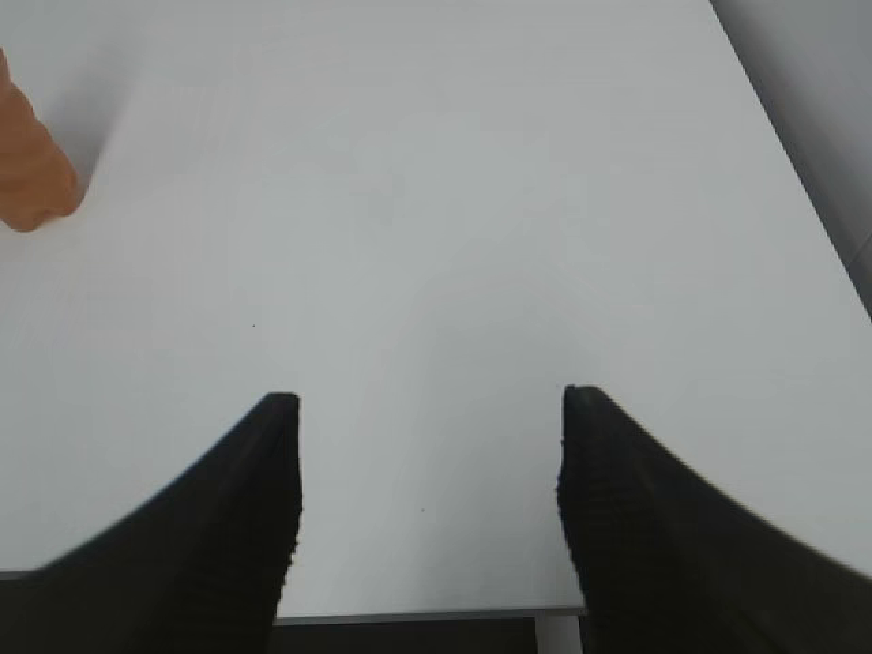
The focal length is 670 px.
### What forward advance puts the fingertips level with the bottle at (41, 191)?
About 12.8 in along the axis.

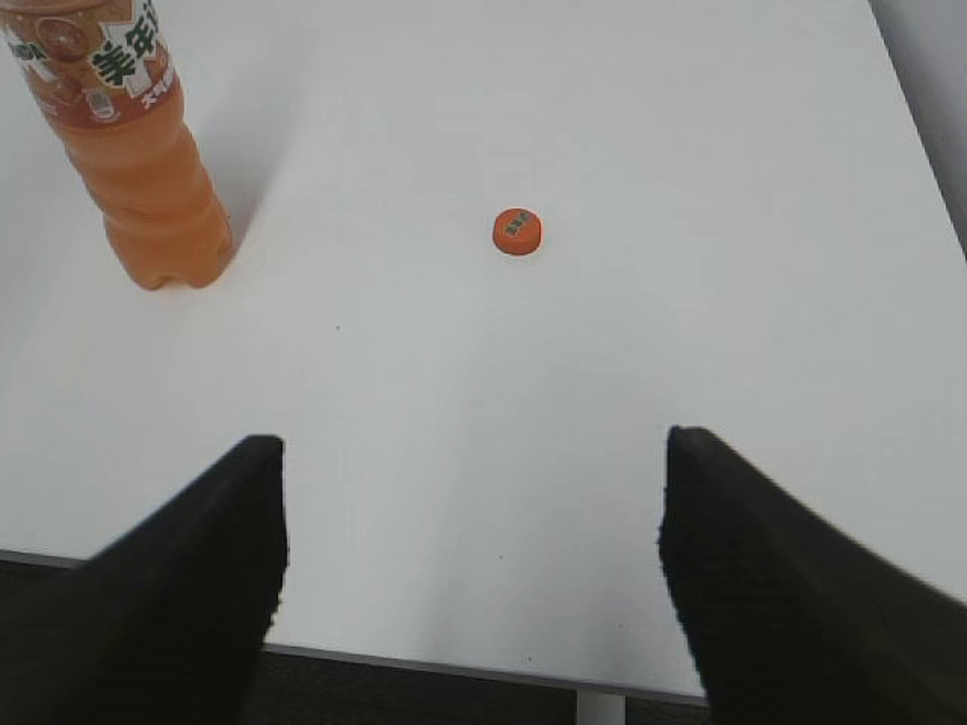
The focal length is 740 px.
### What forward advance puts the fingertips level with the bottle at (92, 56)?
About 9.1 in along the axis.

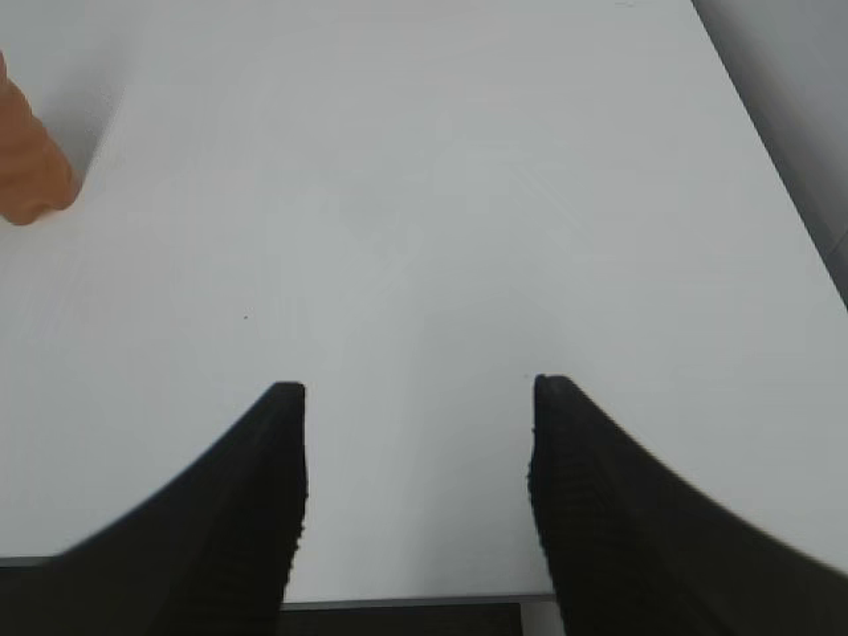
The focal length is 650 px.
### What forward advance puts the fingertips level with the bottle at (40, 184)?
About 12.8 in along the axis.

